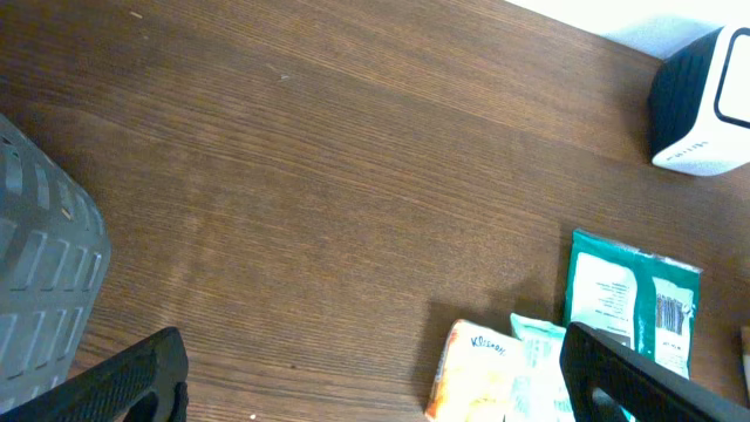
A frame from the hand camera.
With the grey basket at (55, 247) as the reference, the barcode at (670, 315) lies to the right in the picture.
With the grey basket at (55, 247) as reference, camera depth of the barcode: farther.
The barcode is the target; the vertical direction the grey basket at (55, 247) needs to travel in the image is down.
